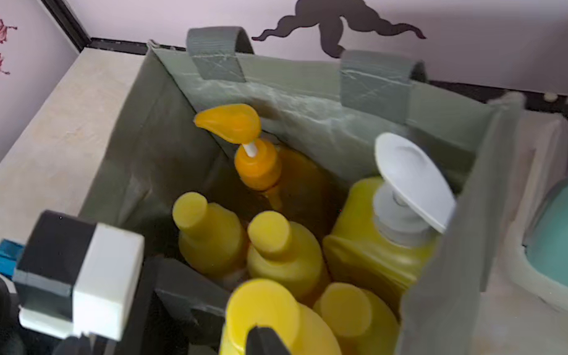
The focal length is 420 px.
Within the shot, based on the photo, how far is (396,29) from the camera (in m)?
0.597

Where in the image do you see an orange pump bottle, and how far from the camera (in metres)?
(265, 159), 0.346 metres

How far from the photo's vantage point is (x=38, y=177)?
0.686 m

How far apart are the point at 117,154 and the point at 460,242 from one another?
0.219m

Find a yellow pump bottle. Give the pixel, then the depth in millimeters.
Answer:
(379, 237), 307 millimeters

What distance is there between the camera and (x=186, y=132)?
35.9cm

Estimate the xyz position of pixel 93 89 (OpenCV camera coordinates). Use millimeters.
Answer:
(-389, -167, 775)

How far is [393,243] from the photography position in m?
0.300

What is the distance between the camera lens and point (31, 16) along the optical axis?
76.1 centimetres

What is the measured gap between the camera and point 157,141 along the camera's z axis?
1.086ft

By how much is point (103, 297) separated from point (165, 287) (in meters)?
0.079

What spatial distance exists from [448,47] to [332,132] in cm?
34.3

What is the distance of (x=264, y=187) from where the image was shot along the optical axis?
35.6 centimetres

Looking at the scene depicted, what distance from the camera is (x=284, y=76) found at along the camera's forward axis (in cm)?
29.5

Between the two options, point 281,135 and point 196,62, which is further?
point 281,135

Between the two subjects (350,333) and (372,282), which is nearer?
(350,333)

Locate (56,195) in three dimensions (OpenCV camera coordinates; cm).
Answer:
(-39.4, 3.3, 65.9)

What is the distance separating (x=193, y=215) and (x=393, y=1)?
39.9cm

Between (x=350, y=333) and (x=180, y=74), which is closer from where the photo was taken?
(x=350, y=333)
